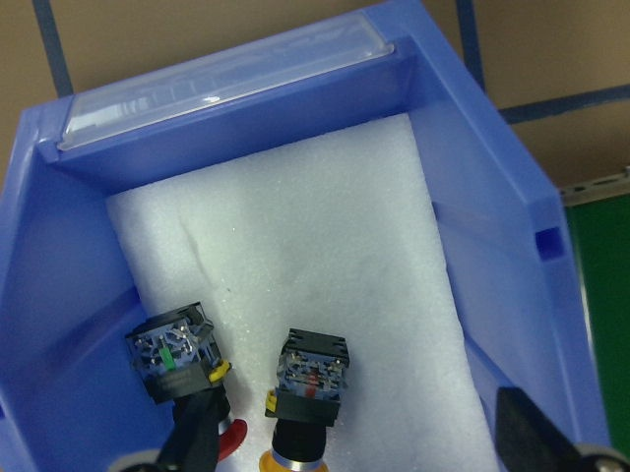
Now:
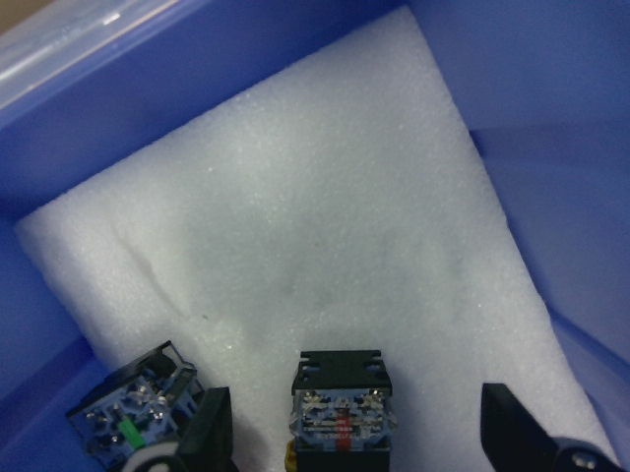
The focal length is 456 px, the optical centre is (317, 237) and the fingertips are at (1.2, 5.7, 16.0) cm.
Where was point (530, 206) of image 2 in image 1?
[460, 259]
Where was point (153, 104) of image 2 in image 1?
[232, 142]
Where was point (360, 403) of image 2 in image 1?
[327, 366]
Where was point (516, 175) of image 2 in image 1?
[455, 238]
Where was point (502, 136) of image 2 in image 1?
[449, 211]
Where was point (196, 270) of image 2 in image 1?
[229, 256]
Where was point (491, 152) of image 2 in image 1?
[442, 219]
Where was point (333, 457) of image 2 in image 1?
[301, 400]
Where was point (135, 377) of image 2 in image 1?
[180, 319]
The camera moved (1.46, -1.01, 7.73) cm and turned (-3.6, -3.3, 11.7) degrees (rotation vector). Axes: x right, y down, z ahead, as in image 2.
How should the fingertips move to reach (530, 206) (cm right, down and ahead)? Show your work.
Match in image 1: (460, 259)
Lens distortion: small
Corrected for the turn = (460, 259) rotated by (3.6, 3.3, -11.7) degrees = (488, 198)
Shift in x = 488 - 530 = -42 px
Pixels from centre = 488 - 317 = 171 px
Depth = (focal length * move right - pixels from centre * move ahead) / shift = (456 * 1.46 - 171 * 7.73) / (-42) = (665.76 - 1321.83) / (-42) = -656.07 / (-42) = 15.6 cm
Right of the camera = (x - centre x) * depth / focal length = (530 - 317) * 15.6 / 456 = 7.3 cm
Down from the camera = (y - centre y) * depth / focal length = (206 - 237) * 15.6 / 456 = -1.1 cm
From the fingertips = (right, down, depth) - fingertips = (7.3, -1.1, 15.6) - (1.2, 5.7, 16.0) = (6.1, -6.8, -0.4) cm
Would closing now pinch that exact spot? no
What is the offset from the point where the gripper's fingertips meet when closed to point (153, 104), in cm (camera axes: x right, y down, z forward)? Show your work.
Match in image 1: (232, 142)
Lens distortion: small
Corrected for the turn = (232, 142) rotated by (3.6, 3.3, -11.7) degrees = (237, 130)
Shift in x = 237 - 153 = 84 px
Pixels from centre = 237 - 317 = -80 px
Depth = (focal length * move right - pixels from centre * move ahead) / shift = (456 * 1.46 - (-80) * 7.73) / 84 = (665.76 - (-618.4)) / 84 = 1284.16 / 84 = 15.3 cm
Right of the camera = (x - centre x) * depth / focal length = (153 - 317) * 15.3 / 456 = -5.5 cm
Down from the camera = (y - centre y) * depth / focal length = (104 - 237) * 15.3 / 456 = -4.5 cm
From the fingertips = (right, down, depth) - fingertips = (-5.5, -4.5, 15.3) - (1.2, 5.7, 16.0) = (-6.7, -10.2, -0.7) cm
Would closing now pinch that exact spot? no
